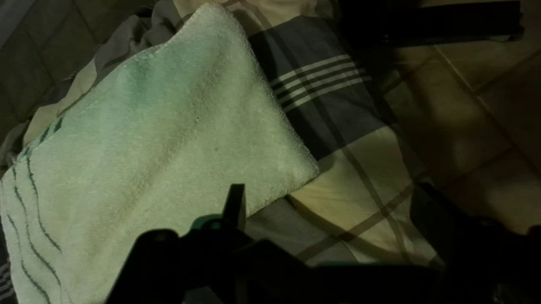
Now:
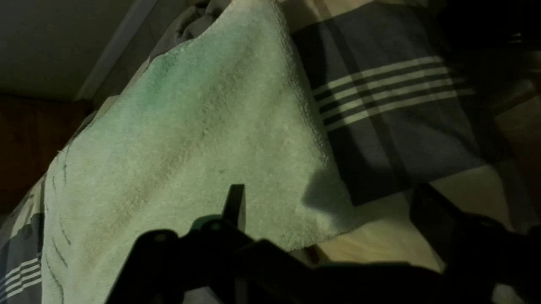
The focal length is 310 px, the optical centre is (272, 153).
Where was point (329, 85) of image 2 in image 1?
[280, 78]
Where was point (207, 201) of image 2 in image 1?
[209, 172]
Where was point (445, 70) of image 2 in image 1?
[353, 64]
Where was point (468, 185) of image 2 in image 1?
[378, 139]
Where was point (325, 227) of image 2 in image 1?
[299, 177]
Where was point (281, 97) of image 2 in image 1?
[253, 89]
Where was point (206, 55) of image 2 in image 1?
[184, 59]
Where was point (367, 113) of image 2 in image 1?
[309, 97]
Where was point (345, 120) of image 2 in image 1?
[296, 103]
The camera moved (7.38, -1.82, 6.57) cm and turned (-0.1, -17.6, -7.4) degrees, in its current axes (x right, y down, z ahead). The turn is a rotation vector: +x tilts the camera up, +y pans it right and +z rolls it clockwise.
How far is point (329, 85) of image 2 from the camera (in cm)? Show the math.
In image 1: (280, 78)
Lens distortion: small
With the camera's turn undone = (280, 78) rotated by (0.1, 17.6, 7.4) degrees = (390, 81)
Disparity in x = 390 - 329 = 61 px
Pixels from centre = 390 - 272 = 118 px
Depth = (focal length * move right - pixels from centre * move ahead) / disparity = (310 * 7.38 - 118 * 6.57) / 61 = (2287.8 - 775.26) / 61 = 1512.54 / 61 = 24.8 cm
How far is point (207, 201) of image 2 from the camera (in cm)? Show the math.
In image 1: (209, 172)
Lens distortion: small
With the camera's turn undone = (209, 172) rotated by (0.1, 17.6, 7.4) degrees = (303, 169)
Disparity in x = 303 - 207 = 96 px
Pixels from centre = 303 - 272 = 31 px
Depth = (focal length * move right - pixels from centre * move ahead) / disparity = (310 * 7.38 - 31 * 6.57) / 96 = (2287.8 - 203.67) / 96 = 2084.13 / 96 = 21.7 cm
